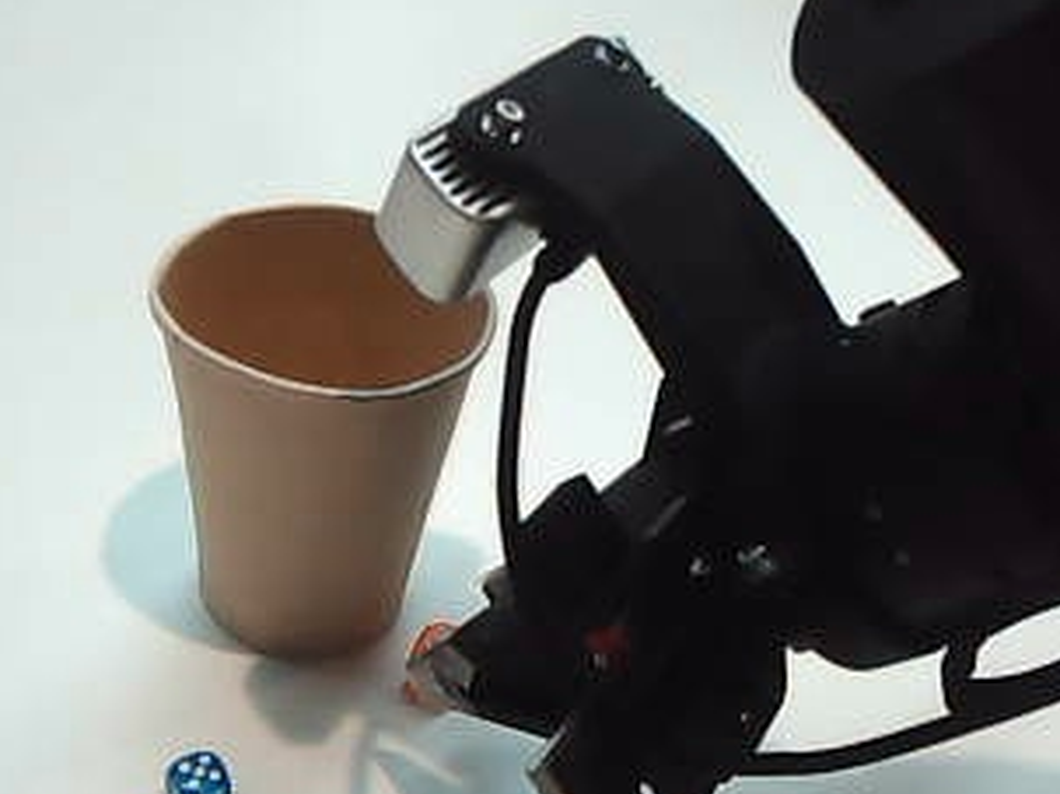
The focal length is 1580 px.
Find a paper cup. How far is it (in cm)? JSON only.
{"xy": [358, 442], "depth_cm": 33.7}
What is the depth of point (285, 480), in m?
0.345
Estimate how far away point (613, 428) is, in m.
0.479
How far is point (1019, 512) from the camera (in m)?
0.247
